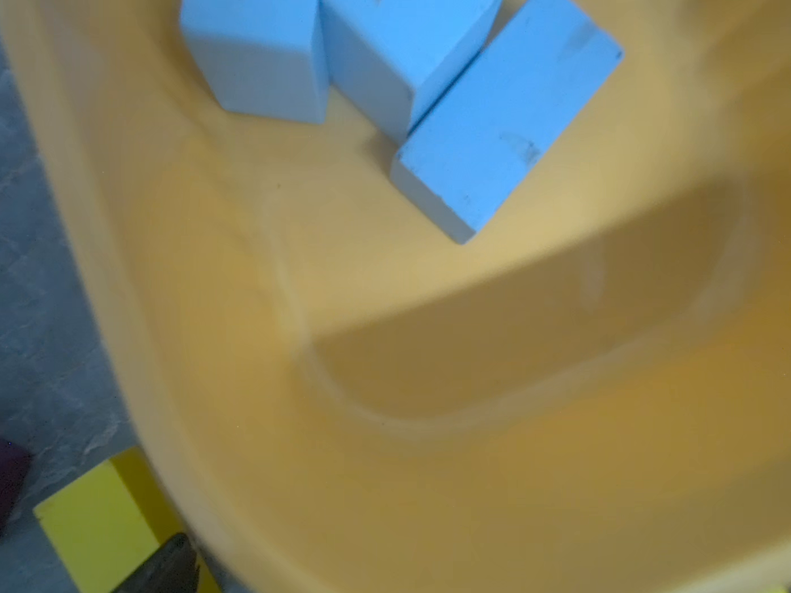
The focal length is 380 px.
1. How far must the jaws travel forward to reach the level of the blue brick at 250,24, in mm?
40 millimeters
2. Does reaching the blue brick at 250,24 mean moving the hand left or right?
Left
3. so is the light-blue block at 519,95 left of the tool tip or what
No
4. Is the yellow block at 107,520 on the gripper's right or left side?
Left
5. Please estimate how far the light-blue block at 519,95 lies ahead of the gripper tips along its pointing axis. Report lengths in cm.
5.0 centimeters
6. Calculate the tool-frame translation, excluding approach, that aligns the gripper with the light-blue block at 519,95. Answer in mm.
Right 41 millimeters / up 93 millimeters
